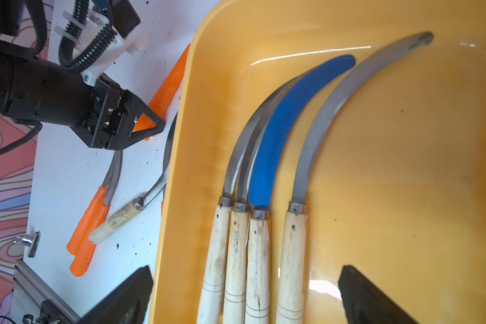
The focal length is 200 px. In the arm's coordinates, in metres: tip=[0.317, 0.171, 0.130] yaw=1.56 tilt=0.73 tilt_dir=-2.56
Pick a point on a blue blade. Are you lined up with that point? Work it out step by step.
Blue blade: pixel (282, 125)
Spot straight below the gripper: (295, 238)
Gap right in the image ≈ -0.013 m
Gap up in the image ≈ 0.101 m
Image right, in the arm's axes = (cos(yaw), sin(yaw)) = (cos(1.56), sin(1.56)) = (0.011, 1.000)
Image up, in the arm's axes = (-sin(yaw), cos(yaw)) = (-1.000, 0.011)
Move = gap right × image right + gap up × image up = -0.013 × (0.011, 1.000) + 0.101 × (-1.000, 0.011) = (-0.101, -0.012) m
Target = tip + move = (0.317, 0.171) + (-0.101, -0.012) = (0.216, 0.159) m
Distance to move = √((-0.101)² + (-0.012)²) = 0.102 m
Lined up (within 0.02 m)? 0.102 ≥ 0.02, so no
